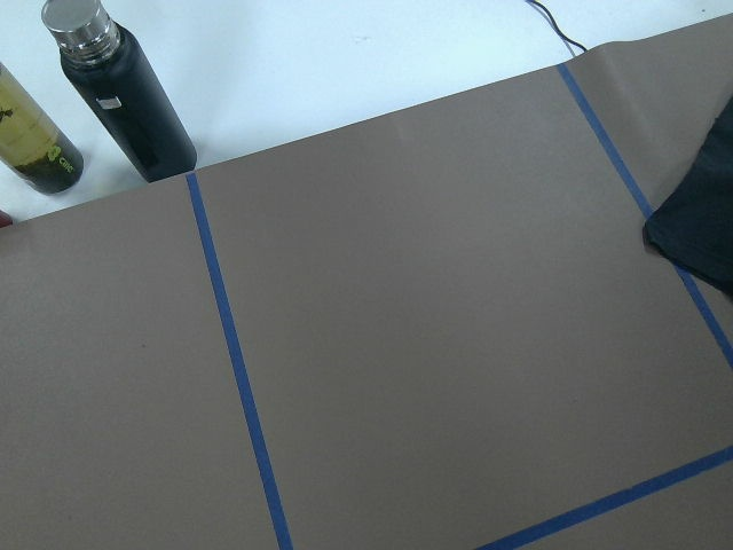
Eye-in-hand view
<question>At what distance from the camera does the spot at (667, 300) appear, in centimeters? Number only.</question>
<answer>47.5</answer>
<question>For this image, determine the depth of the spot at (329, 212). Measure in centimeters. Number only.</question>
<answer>51.1</answer>
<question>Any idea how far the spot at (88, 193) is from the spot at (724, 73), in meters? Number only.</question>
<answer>0.716</answer>
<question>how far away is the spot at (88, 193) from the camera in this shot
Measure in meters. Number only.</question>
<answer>0.622</answer>
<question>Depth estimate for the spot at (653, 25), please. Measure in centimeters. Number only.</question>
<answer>71.9</answer>
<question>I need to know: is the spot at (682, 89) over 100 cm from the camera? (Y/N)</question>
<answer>N</answer>
